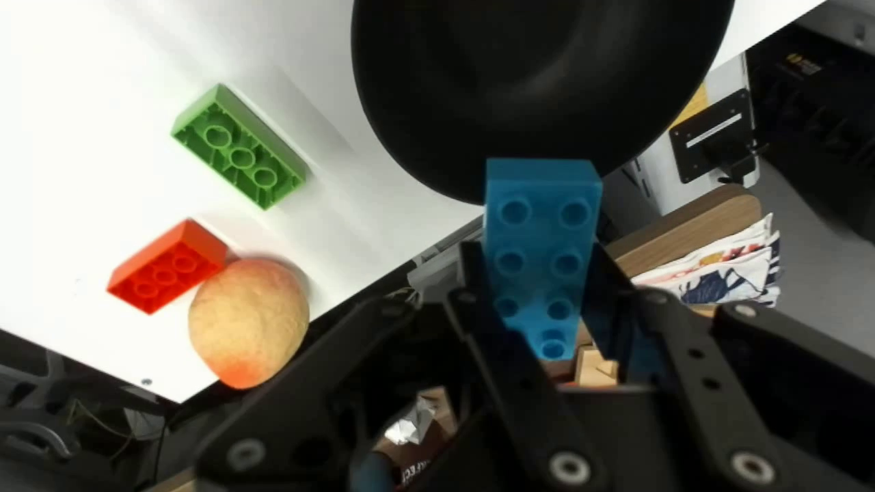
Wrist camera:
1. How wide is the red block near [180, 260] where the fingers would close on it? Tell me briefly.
Around 3.6 cm, I'd say.
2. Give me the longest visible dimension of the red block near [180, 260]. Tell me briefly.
6.8 cm.
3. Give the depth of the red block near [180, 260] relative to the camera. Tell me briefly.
Looks like 30.6 cm.
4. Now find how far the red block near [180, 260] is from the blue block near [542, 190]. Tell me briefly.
My estimate is 24.9 cm.
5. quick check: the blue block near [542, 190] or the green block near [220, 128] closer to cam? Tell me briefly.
The blue block is nearer.
